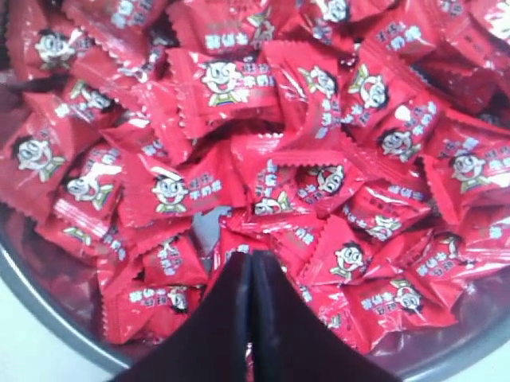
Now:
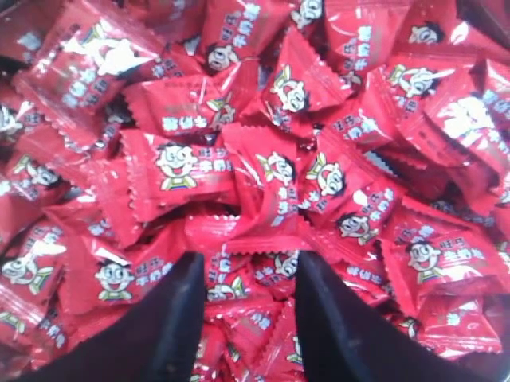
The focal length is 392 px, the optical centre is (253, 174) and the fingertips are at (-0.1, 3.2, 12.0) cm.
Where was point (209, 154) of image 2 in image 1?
[253, 70]
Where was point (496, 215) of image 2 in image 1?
out of view
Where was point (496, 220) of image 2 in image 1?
out of view
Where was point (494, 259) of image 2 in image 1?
out of view
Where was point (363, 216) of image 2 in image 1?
[406, 131]
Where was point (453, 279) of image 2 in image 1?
[499, 186]
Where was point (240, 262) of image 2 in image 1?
[285, 177]
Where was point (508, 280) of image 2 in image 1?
out of view
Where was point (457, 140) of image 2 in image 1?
[505, 41]
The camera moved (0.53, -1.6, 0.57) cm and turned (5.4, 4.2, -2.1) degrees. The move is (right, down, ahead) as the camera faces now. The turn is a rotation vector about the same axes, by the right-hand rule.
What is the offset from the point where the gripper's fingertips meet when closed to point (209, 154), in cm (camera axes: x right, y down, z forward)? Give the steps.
Same point in image 1: (253, 70)
Lens distortion: small
Without the rotation = (253, 70) rotated by (-5.4, -4.2, 2.1) degrees = (228, 108)
Disparity in y = 108 - 154 = -46 px
Pixels from centre = 108 - 174 = -66 px
Depth = (focal length * move down - pixels from centre * move ahead) / disparity = (392 * (-1.6) - (-66) * 0.57) / (-46) = (-627.2 - (-37.62)) / (-46) = -589.58 / (-46) = 12.8 cm
Right of the camera = (x - centre x) * depth / focal length = (209 - 253) * 12.8 / 392 = -1.4 cm
Down from the camera = (y - centre y) * depth / focal length = (154 - 174) * 12.8 / 392 = -0.7 cm
Offset = (right, down, depth) - fingertips = (-1.4, -0.7, 12.8) - (-0.1, 3.2, 12.0) = (-1.3, -3.9, 0.8) cm
Is that point where the fingertips would close? no
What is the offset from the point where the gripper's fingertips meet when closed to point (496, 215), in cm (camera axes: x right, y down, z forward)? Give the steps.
Same point in image 1: out of view, so can't triangulate
Depth: about 14.0 cm
Right of the camera = (x - centre x) * depth / focal length = (496 - 253) * 14.0 / 392 = 8.7 cm
Down from the camera = (y - centre y) * depth / focal length = (215 - 174) * 14.0 / 392 = 1.5 cm
Offset = (right, down, depth) - fingertips = (8.7, 1.5, 14.0) - (-0.1, 3.2, 12.0) = (8.8, -1.7, 2.0) cm
Is that point where the fingertips would close? no
